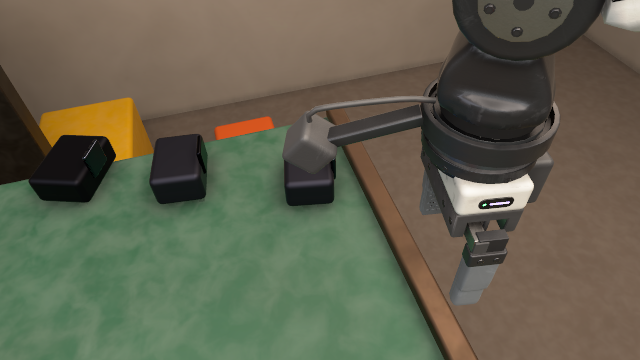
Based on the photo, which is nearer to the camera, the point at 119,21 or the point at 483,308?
the point at 483,308

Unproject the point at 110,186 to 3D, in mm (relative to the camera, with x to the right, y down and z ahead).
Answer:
(-376, 12, 803)

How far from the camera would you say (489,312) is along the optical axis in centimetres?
151.7

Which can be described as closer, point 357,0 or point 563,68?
point 357,0

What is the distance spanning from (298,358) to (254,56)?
1.880 m

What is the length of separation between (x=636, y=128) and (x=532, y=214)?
831mm

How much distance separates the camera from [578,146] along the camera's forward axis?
6.771 feet

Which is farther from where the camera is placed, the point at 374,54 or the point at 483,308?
the point at 374,54

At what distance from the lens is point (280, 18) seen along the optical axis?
2131 mm

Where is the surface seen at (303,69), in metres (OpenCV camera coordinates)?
(-0.087, -0.583, 2.363)

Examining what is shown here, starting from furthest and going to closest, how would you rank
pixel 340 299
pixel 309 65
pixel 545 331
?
pixel 309 65 > pixel 545 331 > pixel 340 299

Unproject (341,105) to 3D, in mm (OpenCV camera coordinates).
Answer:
(11, -39, 236)

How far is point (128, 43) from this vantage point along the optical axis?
6.601 ft

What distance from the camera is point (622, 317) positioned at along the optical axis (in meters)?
1.489

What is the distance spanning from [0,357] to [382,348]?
50.4cm

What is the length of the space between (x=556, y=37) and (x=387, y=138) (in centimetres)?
199.2

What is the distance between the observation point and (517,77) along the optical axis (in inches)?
7.73

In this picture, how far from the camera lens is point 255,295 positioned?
2.109ft

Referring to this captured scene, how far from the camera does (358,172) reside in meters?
0.777

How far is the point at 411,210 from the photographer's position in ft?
6.021

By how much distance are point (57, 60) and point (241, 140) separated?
5.105ft

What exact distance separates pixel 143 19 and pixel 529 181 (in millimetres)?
2059

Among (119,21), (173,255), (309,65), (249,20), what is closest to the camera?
(173,255)
